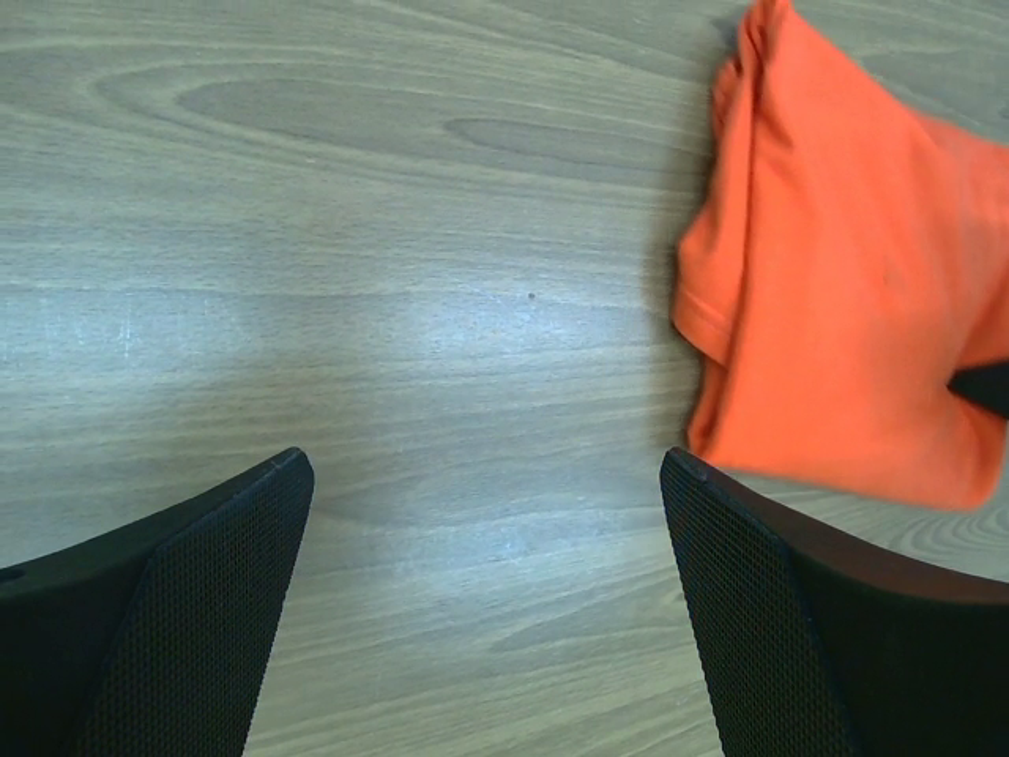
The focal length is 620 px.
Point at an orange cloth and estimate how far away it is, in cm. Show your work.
Location: (845, 245)
Opposite edges: (817, 482), (888, 93)
Span in the image = √((888 - 817)² + (482 - 93)²) = 395 px
Actual span ≈ 20.9 cm
Depth = focal length × actual span / span in the image = 620 × 20.9 / 395 = 32.8 cm
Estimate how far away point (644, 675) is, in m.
0.290
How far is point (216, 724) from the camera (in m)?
0.103
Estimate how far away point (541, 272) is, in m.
0.265
